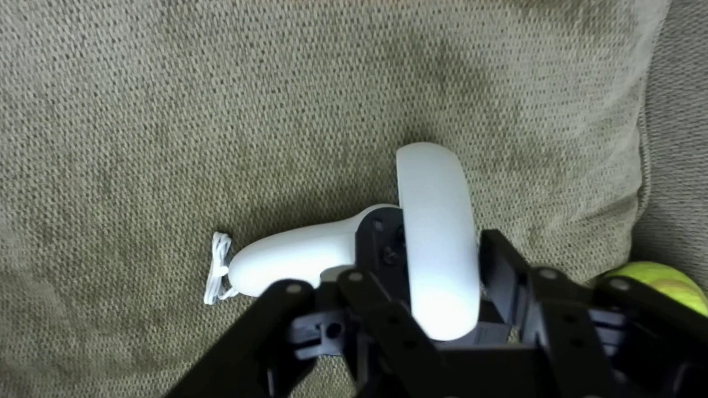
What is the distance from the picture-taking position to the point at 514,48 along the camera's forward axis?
20.8cm

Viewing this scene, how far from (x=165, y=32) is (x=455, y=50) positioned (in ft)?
0.452

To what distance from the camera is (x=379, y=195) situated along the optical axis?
8.91 inches

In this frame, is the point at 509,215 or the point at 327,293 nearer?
the point at 327,293

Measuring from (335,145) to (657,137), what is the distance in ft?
0.687

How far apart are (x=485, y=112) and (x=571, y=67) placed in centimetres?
5.4

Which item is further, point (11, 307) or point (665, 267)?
point (665, 267)

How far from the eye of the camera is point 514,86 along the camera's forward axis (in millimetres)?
215

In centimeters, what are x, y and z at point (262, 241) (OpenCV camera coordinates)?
(-5.0, 2.2, 21.6)

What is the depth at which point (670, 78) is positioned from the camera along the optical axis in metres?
0.243

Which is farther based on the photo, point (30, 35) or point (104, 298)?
point (104, 298)

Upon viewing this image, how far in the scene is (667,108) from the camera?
9.79 inches

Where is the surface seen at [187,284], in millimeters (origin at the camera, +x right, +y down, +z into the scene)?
(-97, 48, 234)

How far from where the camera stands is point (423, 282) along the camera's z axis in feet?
0.530

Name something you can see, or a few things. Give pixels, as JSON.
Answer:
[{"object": "yellow-green ball", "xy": [660, 282]}]

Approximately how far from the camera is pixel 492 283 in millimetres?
156

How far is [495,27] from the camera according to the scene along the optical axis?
0.203 meters

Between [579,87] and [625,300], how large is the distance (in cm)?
15.4
